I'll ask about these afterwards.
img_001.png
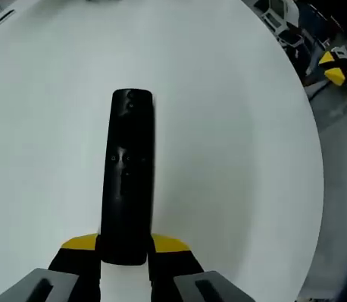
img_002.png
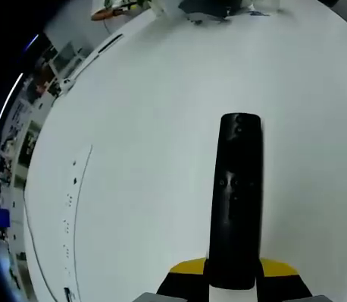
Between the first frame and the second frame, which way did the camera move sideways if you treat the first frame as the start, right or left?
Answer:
left
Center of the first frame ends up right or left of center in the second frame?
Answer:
right
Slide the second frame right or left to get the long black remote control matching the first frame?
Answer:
left
